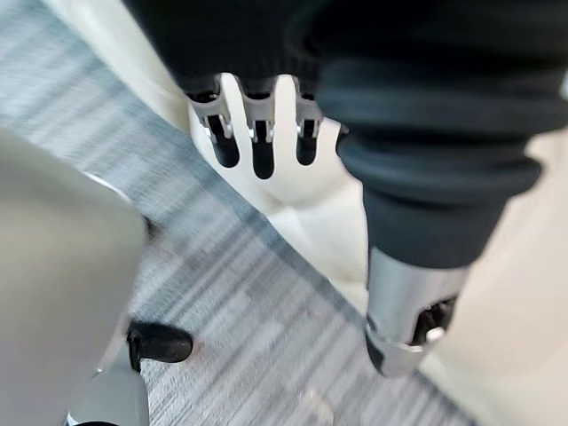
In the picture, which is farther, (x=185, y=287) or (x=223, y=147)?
(x=185, y=287)

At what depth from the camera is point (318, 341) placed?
2.151 ft

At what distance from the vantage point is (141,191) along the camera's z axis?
1.873 feet

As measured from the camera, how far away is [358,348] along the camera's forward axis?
0.692 metres

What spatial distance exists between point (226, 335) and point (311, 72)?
61.6cm

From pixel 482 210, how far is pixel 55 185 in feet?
0.750

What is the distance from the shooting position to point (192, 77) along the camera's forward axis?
79 mm

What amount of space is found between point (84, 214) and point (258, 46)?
0.601ft

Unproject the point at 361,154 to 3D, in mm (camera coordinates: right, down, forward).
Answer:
(16, -15, 61)

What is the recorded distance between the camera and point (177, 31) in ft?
0.200

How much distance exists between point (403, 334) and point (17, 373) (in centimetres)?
20.5

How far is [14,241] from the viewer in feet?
0.470

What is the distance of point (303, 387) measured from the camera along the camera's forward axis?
0.636m

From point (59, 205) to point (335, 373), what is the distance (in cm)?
67.9

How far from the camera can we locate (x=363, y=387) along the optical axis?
0.689 metres

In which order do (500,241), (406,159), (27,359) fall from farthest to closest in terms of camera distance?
(500,241), (27,359), (406,159)

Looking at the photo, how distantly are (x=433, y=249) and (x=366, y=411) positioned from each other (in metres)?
0.808

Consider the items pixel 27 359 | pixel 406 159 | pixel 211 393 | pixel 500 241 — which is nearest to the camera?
pixel 406 159

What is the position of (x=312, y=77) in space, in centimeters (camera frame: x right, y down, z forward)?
(0.5, -3.4, 6.3)

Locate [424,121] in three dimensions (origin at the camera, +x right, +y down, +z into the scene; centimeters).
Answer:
(2.5, -1.9, 5.0)

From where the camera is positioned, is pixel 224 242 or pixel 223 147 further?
pixel 224 242

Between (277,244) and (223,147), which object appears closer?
(223,147)

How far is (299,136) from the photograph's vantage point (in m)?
0.170
